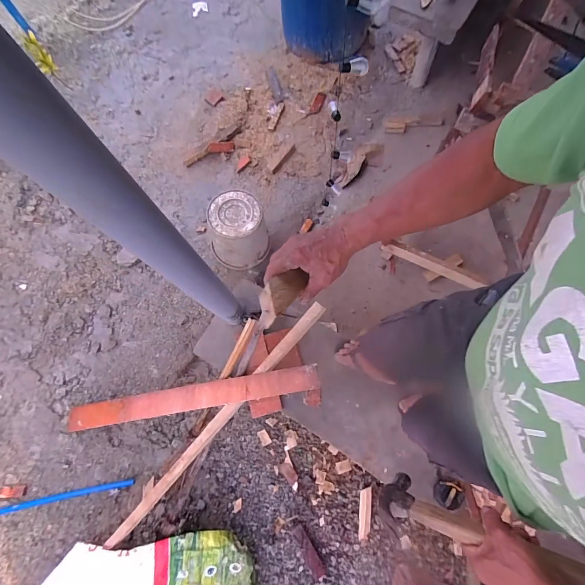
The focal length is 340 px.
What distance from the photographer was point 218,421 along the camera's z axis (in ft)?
3.808

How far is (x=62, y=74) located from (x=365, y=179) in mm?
1985

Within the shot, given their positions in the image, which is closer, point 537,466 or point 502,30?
point 537,466

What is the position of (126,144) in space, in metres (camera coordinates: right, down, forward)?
(-1.009, -0.896, 2.060)

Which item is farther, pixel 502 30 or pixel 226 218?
pixel 502 30

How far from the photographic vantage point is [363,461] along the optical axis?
1125mm

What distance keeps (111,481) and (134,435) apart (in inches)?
7.44

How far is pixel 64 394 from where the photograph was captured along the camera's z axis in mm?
1562

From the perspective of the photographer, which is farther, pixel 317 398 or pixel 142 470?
pixel 142 470

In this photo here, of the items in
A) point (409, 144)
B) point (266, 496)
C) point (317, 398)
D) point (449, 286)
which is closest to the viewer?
point (317, 398)

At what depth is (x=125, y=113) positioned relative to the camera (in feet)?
6.982

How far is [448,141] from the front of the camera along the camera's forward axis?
1.741 m

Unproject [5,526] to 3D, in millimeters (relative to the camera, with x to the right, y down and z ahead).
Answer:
(-1164, 948, 1376)

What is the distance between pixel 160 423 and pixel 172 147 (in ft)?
5.232

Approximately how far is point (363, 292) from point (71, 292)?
151.5cm

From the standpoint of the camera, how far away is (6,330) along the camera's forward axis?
1646mm

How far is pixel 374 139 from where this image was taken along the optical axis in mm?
2049

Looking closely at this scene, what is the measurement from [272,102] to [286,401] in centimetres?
188.5

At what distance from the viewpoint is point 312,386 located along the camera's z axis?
41.19 inches

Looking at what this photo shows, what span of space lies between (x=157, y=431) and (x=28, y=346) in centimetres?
74.6

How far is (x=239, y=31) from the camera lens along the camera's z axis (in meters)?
2.345

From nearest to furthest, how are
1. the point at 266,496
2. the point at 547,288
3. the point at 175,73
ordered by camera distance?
the point at 547,288
the point at 266,496
the point at 175,73

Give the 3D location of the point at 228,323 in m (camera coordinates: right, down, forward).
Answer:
(-0.235, 0.115, 1.244)
